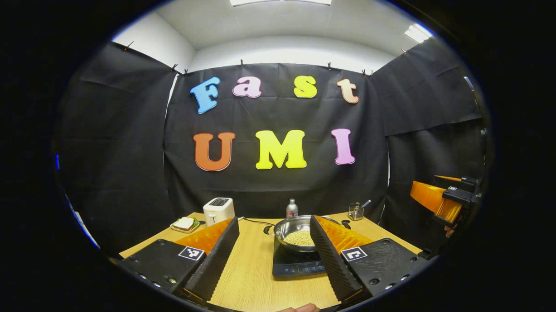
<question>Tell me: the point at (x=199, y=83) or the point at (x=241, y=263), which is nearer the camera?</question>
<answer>point at (x=241, y=263)</answer>
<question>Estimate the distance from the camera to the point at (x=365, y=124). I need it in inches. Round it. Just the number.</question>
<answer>39</answer>
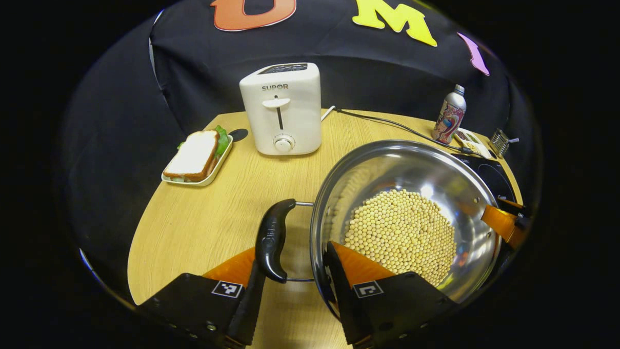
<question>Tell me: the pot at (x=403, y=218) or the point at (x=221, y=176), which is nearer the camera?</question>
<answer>pot at (x=403, y=218)</answer>
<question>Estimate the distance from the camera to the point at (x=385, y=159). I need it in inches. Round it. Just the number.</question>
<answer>7</answer>
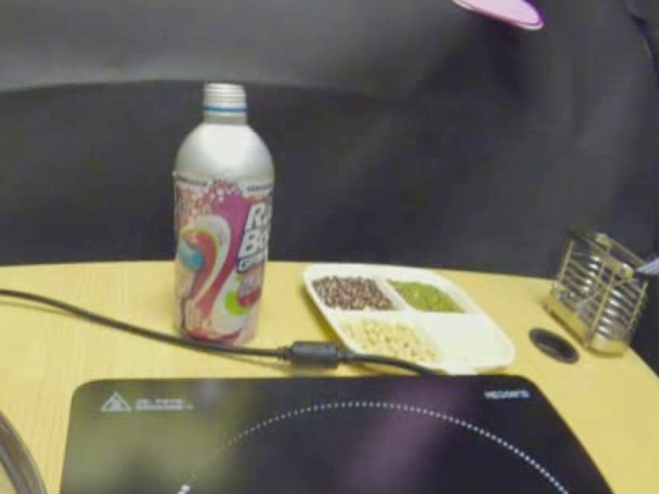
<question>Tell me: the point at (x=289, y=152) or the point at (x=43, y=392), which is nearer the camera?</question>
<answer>point at (x=43, y=392)</answer>
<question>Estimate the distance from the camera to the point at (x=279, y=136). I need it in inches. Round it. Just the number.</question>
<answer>24</answer>
